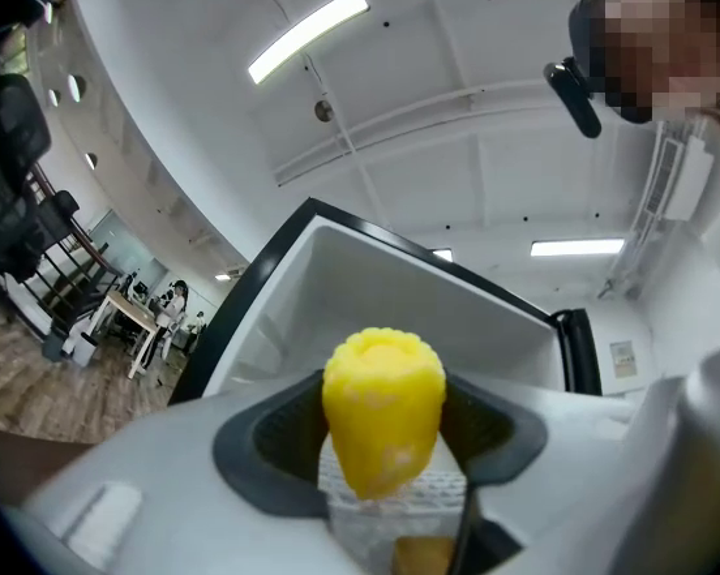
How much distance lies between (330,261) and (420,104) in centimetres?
236.4

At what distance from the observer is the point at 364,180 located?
97.44 inches

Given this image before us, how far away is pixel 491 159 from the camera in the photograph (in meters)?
1.805

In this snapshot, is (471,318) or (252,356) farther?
(471,318)

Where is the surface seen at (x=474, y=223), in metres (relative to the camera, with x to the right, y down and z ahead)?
(1.728, -0.966, 2.602)

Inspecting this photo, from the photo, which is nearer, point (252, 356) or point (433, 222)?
point (252, 356)

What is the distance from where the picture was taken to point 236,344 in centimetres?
13.0

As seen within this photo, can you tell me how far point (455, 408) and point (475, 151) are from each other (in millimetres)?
2736

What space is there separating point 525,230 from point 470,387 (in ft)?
11.234

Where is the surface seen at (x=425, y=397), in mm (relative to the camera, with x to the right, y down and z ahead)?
(26, 46, 73)

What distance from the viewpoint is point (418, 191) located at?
2493mm

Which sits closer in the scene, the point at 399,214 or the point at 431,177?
the point at 431,177

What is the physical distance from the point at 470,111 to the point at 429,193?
3.921 ft

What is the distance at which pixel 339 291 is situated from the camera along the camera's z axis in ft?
0.982

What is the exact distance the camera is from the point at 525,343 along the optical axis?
251 millimetres

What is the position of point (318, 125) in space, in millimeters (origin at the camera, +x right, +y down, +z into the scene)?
(-572, -2064, 2059)

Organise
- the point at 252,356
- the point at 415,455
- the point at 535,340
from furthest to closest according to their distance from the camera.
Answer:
the point at 535,340 → the point at 252,356 → the point at 415,455

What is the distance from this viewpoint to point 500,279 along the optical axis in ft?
10.560

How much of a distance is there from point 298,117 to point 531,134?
2.894 m

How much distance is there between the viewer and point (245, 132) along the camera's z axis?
230.1 cm

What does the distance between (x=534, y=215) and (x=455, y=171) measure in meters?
1.392

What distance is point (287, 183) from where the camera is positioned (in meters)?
2.971

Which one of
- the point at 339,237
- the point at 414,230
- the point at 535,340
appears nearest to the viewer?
the point at 339,237
